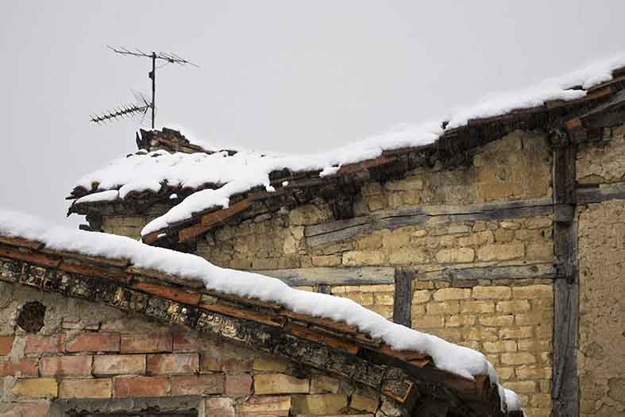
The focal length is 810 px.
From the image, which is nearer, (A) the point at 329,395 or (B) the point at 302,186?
(A) the point at 329,395

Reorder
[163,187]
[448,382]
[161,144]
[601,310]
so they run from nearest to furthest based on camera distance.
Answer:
[448,382] < [601,310] < [163,187] < [161,144]

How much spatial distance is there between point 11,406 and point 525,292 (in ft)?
15.6

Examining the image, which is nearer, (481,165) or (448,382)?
(448,382)

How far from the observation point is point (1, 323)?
15.2 ft

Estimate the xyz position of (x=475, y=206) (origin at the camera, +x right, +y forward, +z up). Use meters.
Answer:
(1.59, 7.86, 0.02)

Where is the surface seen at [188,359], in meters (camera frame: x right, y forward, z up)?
(-0.70, 4.57, -0.85)

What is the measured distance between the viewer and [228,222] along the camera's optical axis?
871 cm

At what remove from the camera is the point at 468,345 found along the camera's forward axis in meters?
7.57

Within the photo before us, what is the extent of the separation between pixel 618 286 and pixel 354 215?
8.68ft

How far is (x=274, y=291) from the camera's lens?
14.4 ft

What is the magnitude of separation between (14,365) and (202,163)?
573 cm

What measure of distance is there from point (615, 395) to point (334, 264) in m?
2.94

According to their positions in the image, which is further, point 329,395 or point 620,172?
point 620,172

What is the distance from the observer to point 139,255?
4547 millimetres

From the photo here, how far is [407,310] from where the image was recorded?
7879 mm

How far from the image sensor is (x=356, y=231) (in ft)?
27.3

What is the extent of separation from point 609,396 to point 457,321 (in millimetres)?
1478

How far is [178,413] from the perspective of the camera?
466cm

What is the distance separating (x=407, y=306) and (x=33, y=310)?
13.5 feet

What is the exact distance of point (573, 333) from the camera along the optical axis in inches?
287

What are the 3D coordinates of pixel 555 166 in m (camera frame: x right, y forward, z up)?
(2.28, 7.58, 0.40)

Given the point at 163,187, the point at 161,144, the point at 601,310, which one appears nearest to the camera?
the point at 601,310
